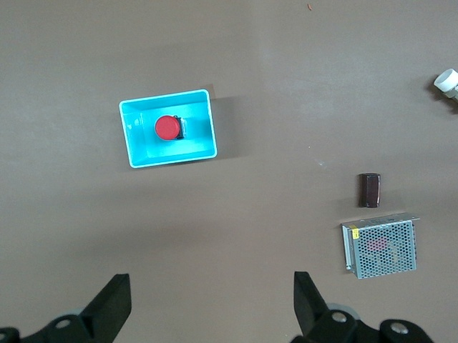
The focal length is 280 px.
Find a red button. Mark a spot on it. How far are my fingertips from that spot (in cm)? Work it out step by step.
Where the fingertips would meet: pixel (213, 279), depth ~ 16.4 cm
Red button: pixel (167, 125), depth ~ 43.4 cm
Ahead = object depth - fingertip depth = 43.4 - 16.4 = 27.0 cm
Right of the fingertips ~ -8.9 cm
Down from the fingertips ~ -13.9 cm
Total distance = sqrt(ahead**2 + right**2 + down**2) = sqrt(27.0**2 + (-8.9)**2 + (-13.9)**2) = 31.6 cm
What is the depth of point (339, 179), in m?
0.53
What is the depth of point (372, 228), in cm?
50.0
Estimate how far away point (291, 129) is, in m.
0.51
